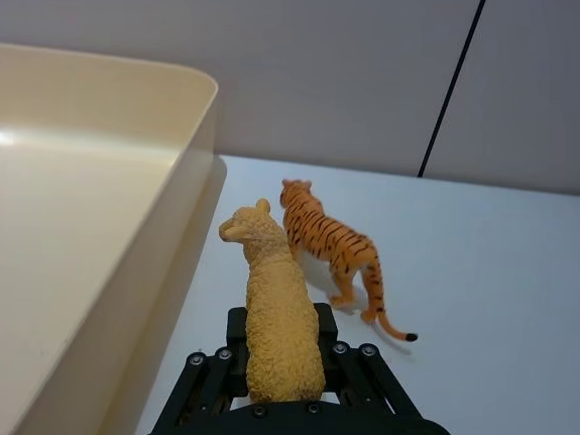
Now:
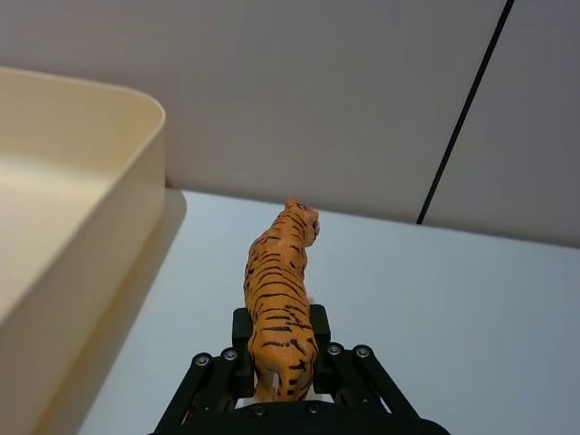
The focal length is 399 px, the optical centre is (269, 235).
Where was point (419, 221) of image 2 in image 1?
[419, 174]
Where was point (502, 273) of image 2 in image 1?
[490, 211]
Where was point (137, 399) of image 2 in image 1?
[216, 297]
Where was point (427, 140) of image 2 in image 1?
[425, 103]
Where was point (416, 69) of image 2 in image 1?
[416, 43]
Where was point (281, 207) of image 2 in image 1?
[305, 166]
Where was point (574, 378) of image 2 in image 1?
[549, 280]
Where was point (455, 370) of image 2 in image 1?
[458, 277]
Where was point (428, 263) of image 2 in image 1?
[430, 205]
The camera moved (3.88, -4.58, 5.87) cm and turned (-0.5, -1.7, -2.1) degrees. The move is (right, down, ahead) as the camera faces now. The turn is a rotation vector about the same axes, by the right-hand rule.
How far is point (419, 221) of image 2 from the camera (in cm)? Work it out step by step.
Same point in image 1: (419, 174)
Lens distortion: small
Corrected for the turn = (419, 174) rotated by (0.5, 1.7, 2.1) degrees = (435, 176)
Disparity in y = 176 - 221 = -45 px
Pixels from centre = 176 - 235 = -59 px
Depth = (focal length · move down - pixels from centre · move ahead) / disparity = (399 · (-4.58) - (-59) · 5.87) / (-45) = (-1827.42 - (-346.33)) / (-45) = -1481.09 / (-45) = 32.9 cm
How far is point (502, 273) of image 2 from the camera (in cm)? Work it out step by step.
Same point in image 1: (490, 211)
Lens distortion: small
Corrected for the turn = (490, 211) rotated by (0.5, 1.7, 2.1) degrees = (507, 216)
Disparity in y = 216 - 273 = -57 px
Pixels from centre = 216 - 235 = -19 px
Depth = (focal length · move down - pixels from centre · move ahead) / disparity = (399 · (-4.58) - (-19) · 5.87) / (-57) = (-1827.42 - (-111.53)) / (-57) = -1715.89 / (-57) = 30.1 cm
